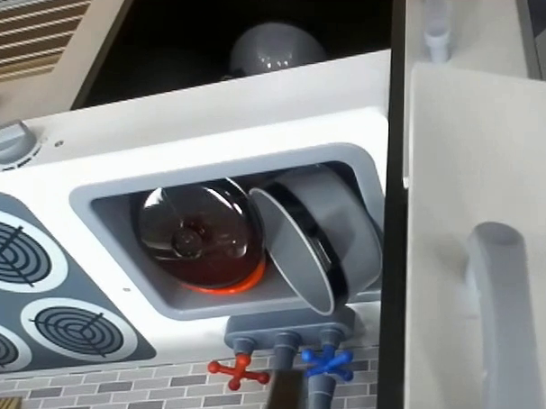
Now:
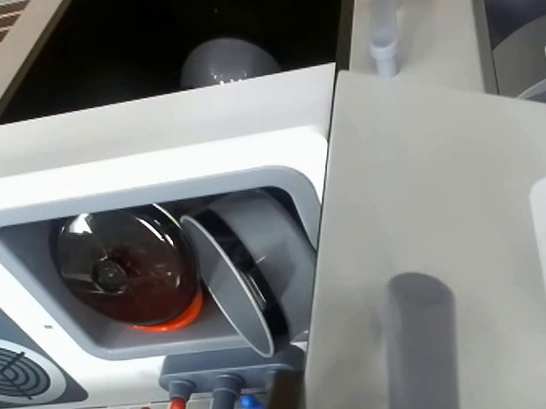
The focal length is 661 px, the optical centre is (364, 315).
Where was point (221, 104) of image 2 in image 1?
[290, 87]
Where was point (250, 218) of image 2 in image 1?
[314, 190]
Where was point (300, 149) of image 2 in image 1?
[362, 127]
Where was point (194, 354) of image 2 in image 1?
[256, 314]
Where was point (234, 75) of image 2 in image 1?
[280, 57]
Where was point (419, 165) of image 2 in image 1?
[485, 141]
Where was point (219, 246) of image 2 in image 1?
[288, 214]
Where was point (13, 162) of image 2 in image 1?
[105, 141]
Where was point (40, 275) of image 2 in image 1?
[124, 242]
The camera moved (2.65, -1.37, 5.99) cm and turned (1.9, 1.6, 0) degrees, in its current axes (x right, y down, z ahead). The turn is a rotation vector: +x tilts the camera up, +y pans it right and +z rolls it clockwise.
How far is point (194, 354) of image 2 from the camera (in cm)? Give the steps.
In image 1: (256, 314)
Lens distortion: small
With the camera's turn undone = (256, 314) rotated by (-1.9, -1.6, 0) degrees = (237, 336)
Parallax in x = 237 - 194 = 43 px
Pixels from centre = 237 - 364 = -127 px
Depth = (focal length * move right - pixels from centre * move ahead) / parallax = (661 * 2.65 - (-127) * 5.99) / 43 = (1751.65 - (-760.73)) / 43 = 2512.38 / 43 = 58.4 cm
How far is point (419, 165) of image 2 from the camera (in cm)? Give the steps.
In image 1: (485, 141)
Lens distortion: small
With the camera's turn undone = (485, 141) rotated by (-1.9, -1.6, 0) degrees = (465, 165)
Parallax in x = 465 - 419 = 46 px
Pixels from centre = 465 - 364 = 101 px
Depth = (focal length * move right - pixels from centre * move ahead) / parallax = (661 * 2.65 - 101 * 5.99) / 46 = (1751.65 - 604.99) / 46 = 1146.66 / 46 = 24.9 cm
